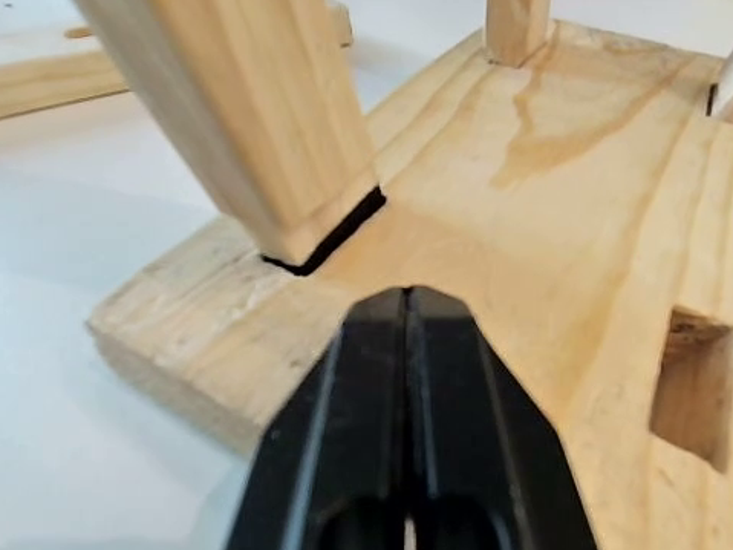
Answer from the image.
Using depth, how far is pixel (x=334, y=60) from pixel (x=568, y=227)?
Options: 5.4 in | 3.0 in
3.0 in
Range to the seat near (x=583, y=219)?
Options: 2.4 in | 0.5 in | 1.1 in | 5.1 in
5.1 in
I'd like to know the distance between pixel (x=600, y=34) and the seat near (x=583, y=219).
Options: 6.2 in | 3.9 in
6.2 in
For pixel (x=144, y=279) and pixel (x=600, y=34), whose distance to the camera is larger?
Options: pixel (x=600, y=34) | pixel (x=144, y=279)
pixel (x=600, y=34)
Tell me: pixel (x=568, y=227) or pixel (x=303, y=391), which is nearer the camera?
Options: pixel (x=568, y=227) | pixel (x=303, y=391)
pixel (x=303, y=391)
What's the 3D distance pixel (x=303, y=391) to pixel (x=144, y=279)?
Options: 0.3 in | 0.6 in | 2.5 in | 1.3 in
2.5 in
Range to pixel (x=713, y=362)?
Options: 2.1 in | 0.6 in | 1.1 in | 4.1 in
4.1 in
